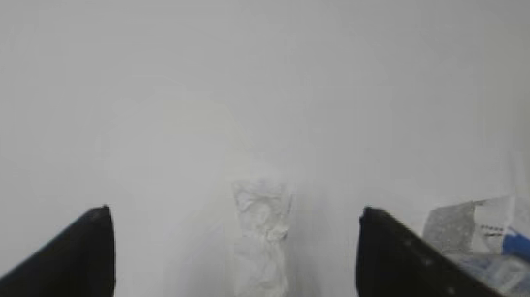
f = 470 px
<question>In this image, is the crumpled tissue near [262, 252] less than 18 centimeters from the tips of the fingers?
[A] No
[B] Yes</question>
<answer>[A]</answer>
